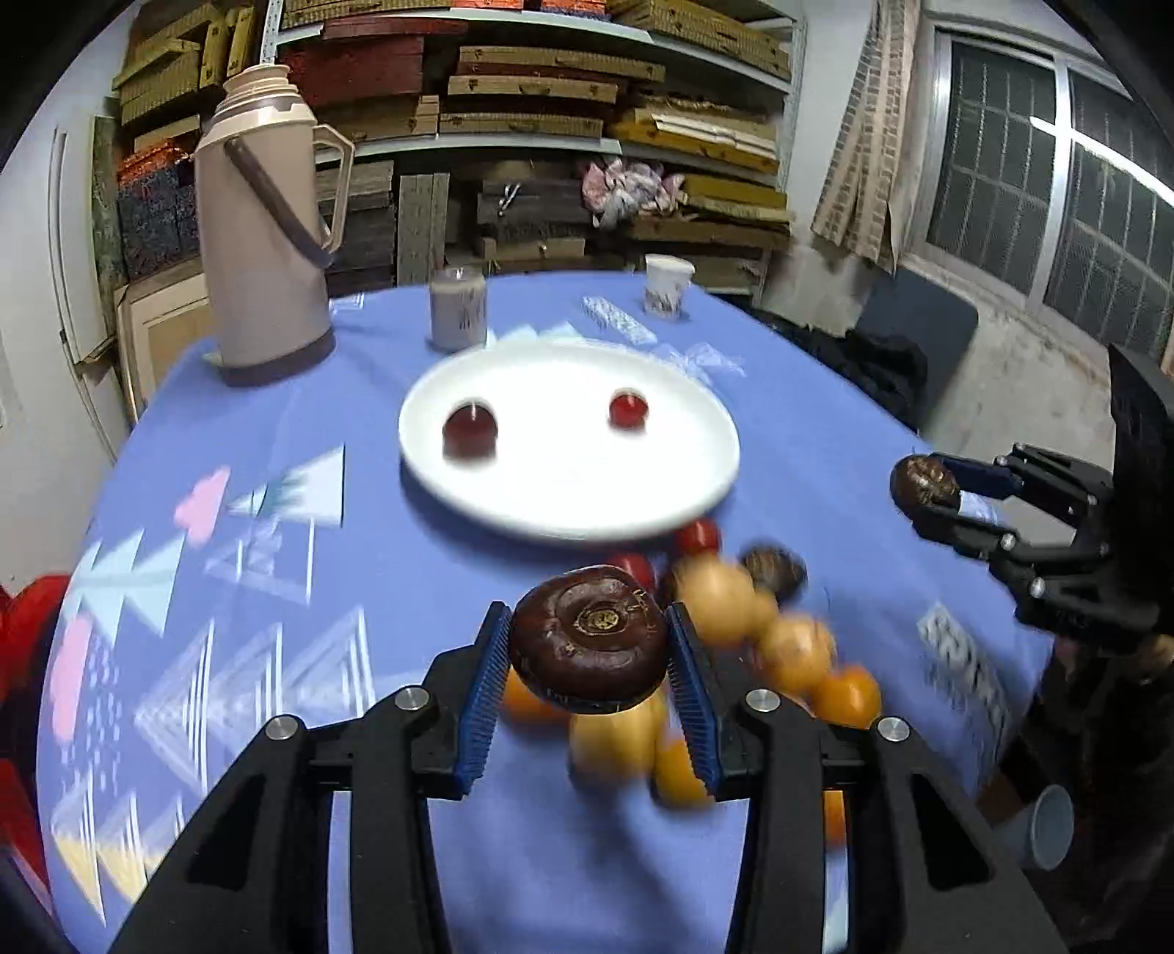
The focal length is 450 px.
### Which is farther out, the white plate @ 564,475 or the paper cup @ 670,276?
Looks like the paper cup.

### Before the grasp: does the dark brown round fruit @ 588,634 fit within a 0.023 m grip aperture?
No

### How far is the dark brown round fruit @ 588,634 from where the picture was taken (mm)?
The depth is 105 mm.

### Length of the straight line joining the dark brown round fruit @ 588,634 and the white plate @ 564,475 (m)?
Close to 0.221 m.

